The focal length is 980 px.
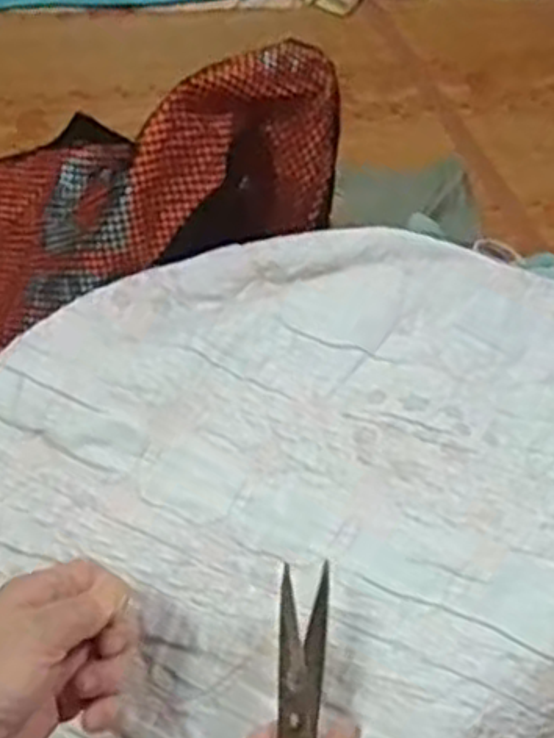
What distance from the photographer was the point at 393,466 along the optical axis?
554 millimetres

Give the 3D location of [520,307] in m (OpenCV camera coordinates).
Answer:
(0.154, -0.037, 0.668)

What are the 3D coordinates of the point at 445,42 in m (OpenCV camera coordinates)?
(0.218, -0.431, 1.420)

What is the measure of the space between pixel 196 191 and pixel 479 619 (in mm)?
328

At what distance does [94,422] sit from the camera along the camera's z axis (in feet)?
1.916

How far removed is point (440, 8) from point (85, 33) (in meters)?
0.508

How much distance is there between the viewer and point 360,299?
24.74 inches

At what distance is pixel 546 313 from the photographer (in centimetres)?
67.5

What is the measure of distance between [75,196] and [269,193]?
13.7 cm

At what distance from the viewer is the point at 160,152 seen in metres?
0.641

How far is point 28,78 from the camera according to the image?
124.1cm

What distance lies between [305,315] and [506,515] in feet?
0.573

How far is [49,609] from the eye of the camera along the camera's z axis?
17.43 inches

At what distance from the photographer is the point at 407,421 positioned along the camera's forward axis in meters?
0.572

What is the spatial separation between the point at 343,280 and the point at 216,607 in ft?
0.736

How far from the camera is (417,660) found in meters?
0.494

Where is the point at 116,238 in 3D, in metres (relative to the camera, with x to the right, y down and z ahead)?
(-0.106, -0.083, 0.649)

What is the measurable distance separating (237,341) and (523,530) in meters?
0.202
